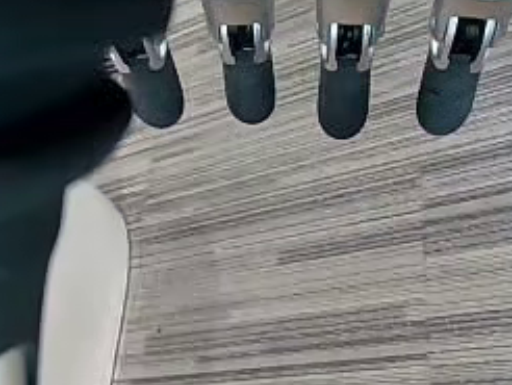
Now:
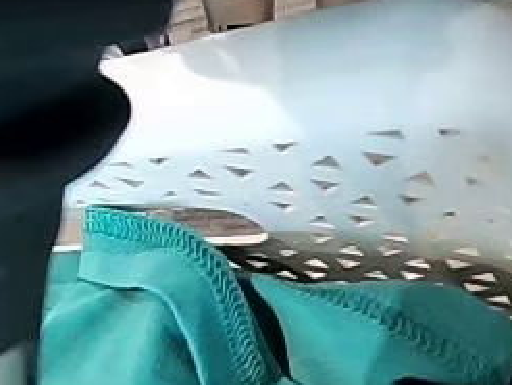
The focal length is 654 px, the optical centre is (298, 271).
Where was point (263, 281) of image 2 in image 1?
out of view
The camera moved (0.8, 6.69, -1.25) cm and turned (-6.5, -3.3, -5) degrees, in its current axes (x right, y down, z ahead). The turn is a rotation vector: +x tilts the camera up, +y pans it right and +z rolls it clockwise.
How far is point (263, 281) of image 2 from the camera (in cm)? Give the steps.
Match in image 1: out of view, so can't triangulate
Depth ≈ 18.9 cm
